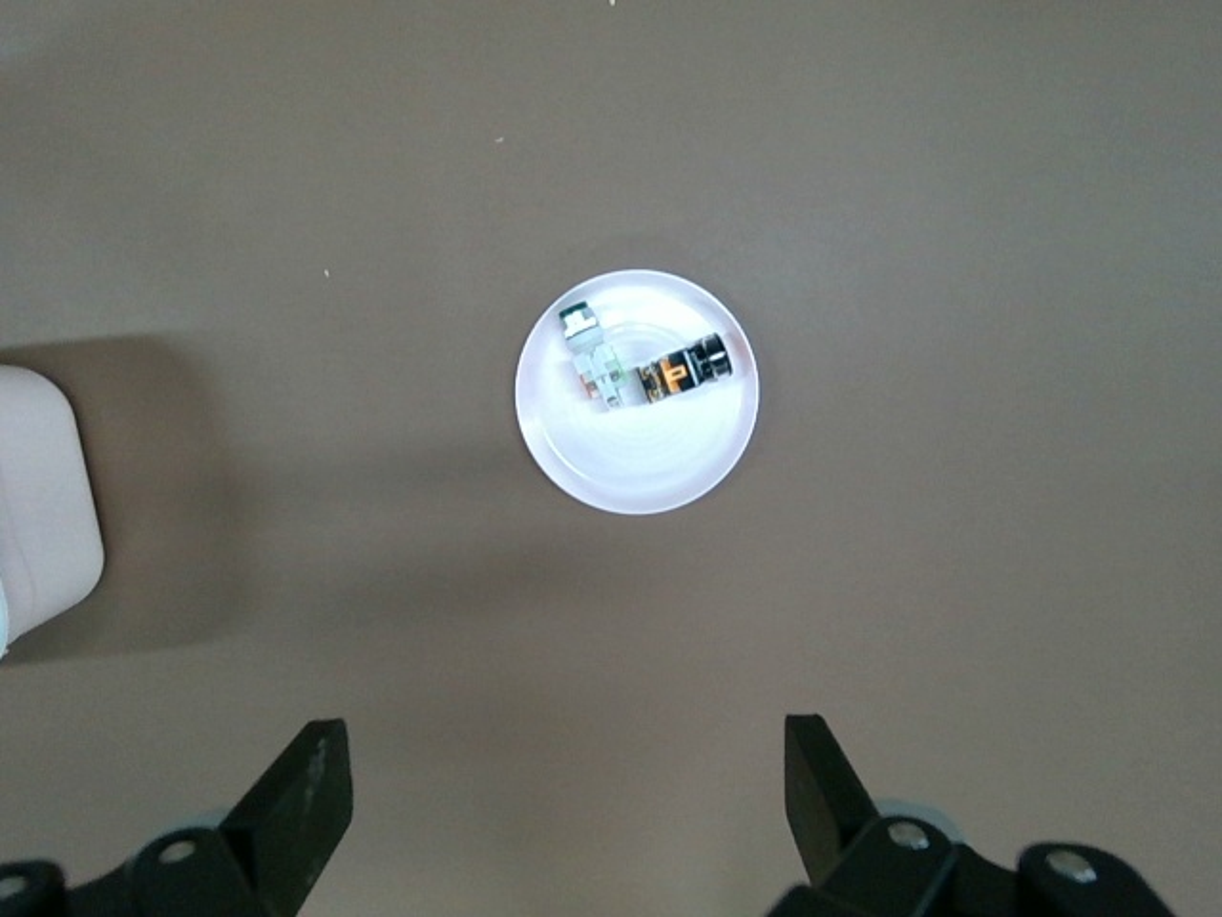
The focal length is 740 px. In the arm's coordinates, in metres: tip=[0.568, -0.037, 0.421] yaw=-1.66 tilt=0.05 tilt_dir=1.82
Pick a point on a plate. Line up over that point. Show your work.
Plate: at (642, 457)
Spot straight below the gripper: (620, 467)
Error right in the picture ≈ 0.017 m
Error up in the picture ≈ 0.007 m
Picture right, in the arm's axes = (cos(yaw), sin(yaw)) = (cos(-1.66), sin(-1.66)) = (-0.089, -0.996)
Picture up, in the arm's axes = (-sin(yaw), cos(yaw)) = (0.996, -0.089)
Move = error right * picture right + error up * picture up = 0.017 * (-0.089, -0.996) + 0.007 * (0.996, -0.089) = (0.005, -0.018) m
Target = tip + move = (0.568, -0.037) + (0.005, -0.018) = (0.573, -0.055) m
Length of the move = sqrt(0.005^2 + (-0.018)^2) = 0.019 m
Lined up before the move (within 0.02 m)? 0.019 < 0.02, so yes
